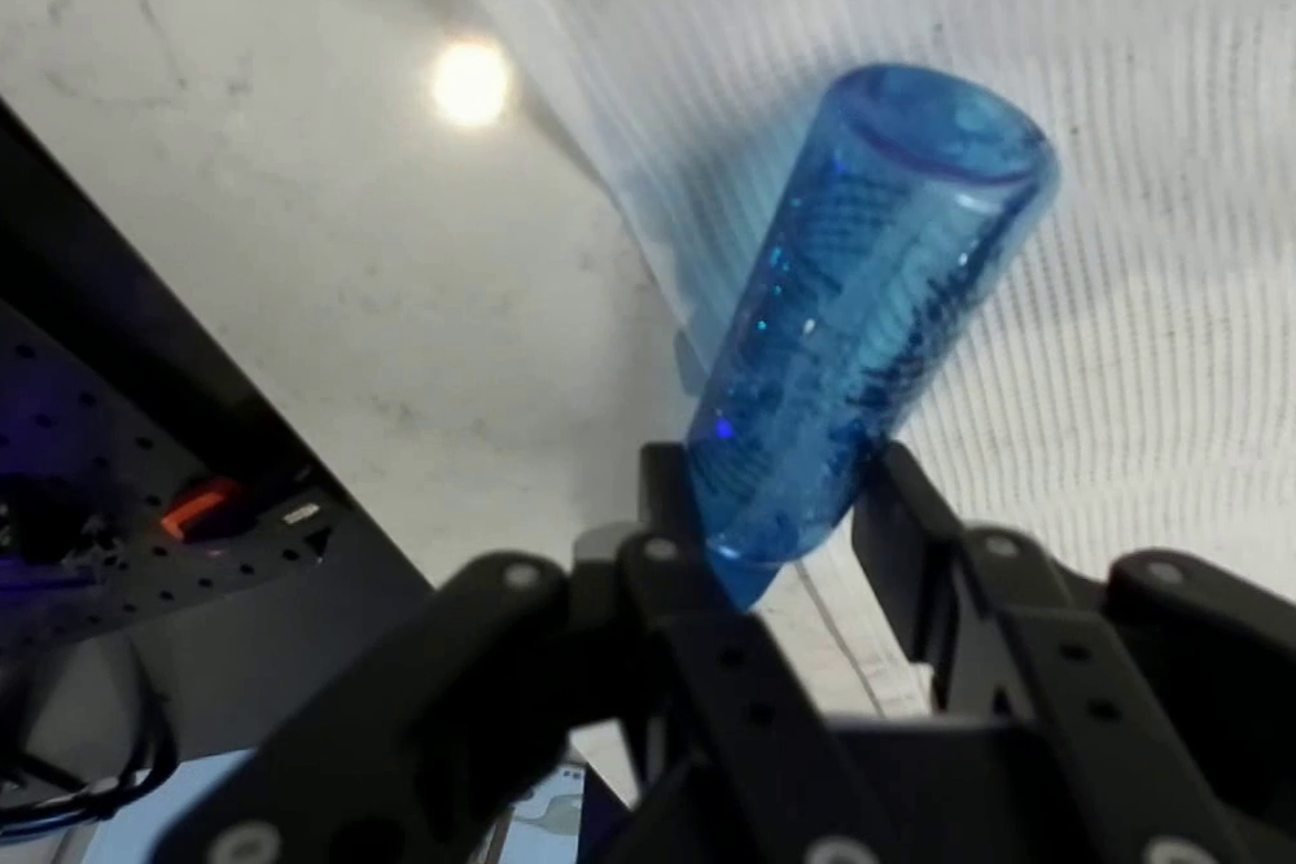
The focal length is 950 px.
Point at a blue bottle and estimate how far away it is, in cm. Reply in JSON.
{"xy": [862, 294], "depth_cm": 13.0}
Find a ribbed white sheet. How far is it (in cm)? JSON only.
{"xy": [1199, 359], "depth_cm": 16.5}
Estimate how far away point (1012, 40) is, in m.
0.13
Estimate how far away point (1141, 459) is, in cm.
18.3
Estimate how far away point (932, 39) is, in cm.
12.9
